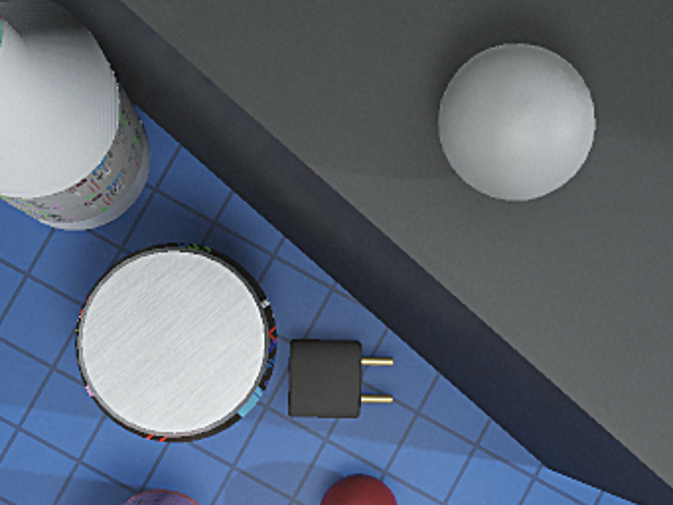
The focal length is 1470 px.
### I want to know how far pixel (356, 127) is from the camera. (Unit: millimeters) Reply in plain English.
The estimated depth of pixel (356, 127) from the camera is 450 millimeters.

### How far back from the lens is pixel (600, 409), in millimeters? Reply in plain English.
Pixel (600, 409) lies at roughly 446 millimeters from the camera.

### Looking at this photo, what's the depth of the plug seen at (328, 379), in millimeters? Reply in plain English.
From the viewpoint of this photo, the plug seen at (328, 379) is 727 millimeters away.

